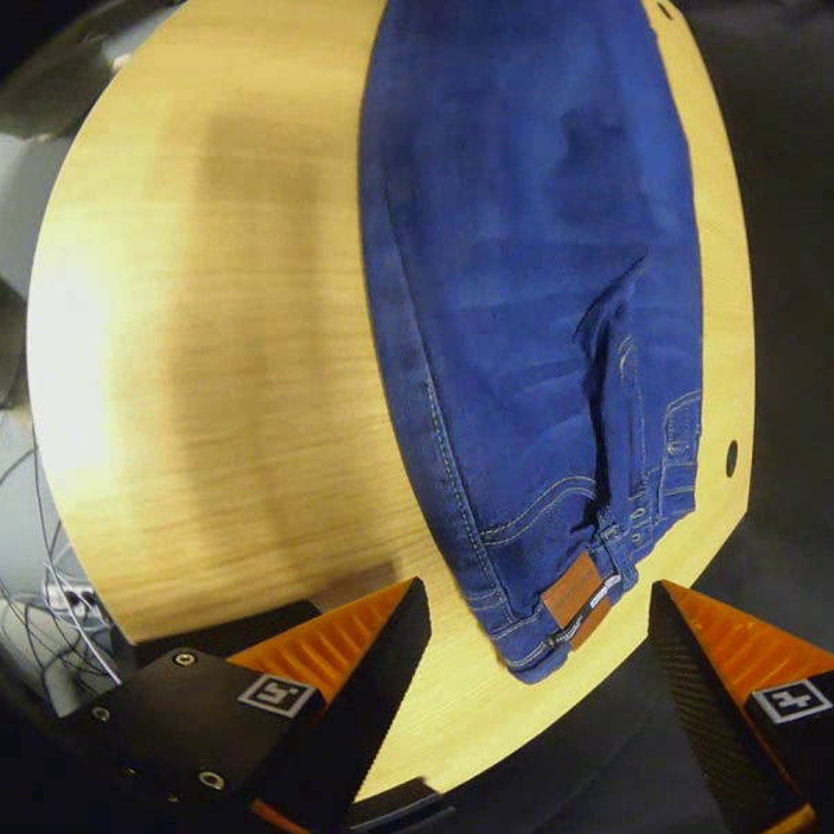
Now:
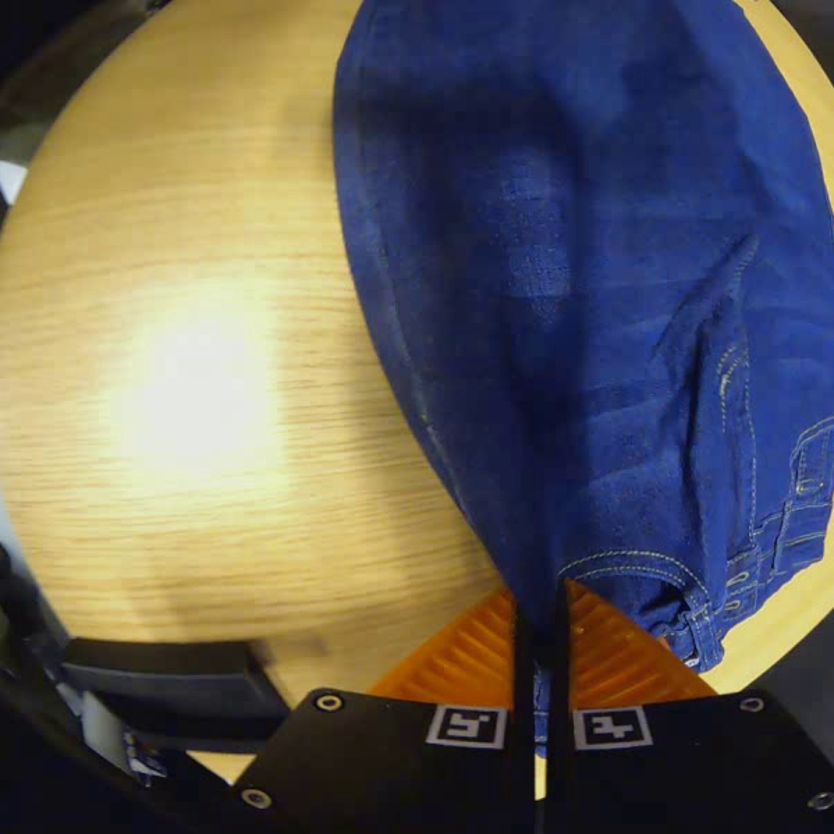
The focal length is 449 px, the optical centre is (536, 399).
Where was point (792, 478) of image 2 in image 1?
[665, 439]
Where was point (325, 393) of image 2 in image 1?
[366, 375]
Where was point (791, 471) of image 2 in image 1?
[664, 433]
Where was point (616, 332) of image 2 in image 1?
[550, 323]
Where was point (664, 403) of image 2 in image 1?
[583, 375]
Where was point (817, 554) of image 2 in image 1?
[690, 506]
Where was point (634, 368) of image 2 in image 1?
[562, 349]
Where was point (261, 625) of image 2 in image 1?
[314, 577]
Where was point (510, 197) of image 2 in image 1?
[486, 229]
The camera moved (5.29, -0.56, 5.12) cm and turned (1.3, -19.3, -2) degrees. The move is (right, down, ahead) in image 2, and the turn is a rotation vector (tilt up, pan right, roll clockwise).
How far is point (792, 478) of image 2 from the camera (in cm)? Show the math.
In image 1: (665, 439)
Lens distortion: too large to triangulate
Depth by eye ≈ 24.0 cm
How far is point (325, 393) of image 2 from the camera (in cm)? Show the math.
In image 1: (366, 375)
Lens distortion: too large to triangulate
Depth by eye ≈ 11.7 cm
